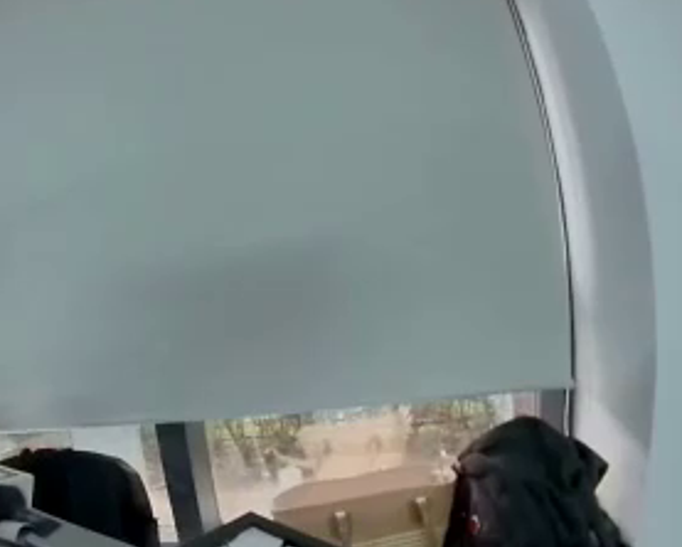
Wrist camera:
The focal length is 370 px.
- What's the distance from my viewpoint to the spot at <316, 432>?
- Approx. 98.1 cm
- Along the viewing direction, how far away is the spot at <513, 449>?
- Approx. 52.9 cm
- What's the spatial distance between the spot at <316, 432> and the spot at <513, 449>?
- Approx. 60.0 cm
- Please tell me the depth of the spot at <498, 178> as seen from the camera.
- Approx. 77.4 cm
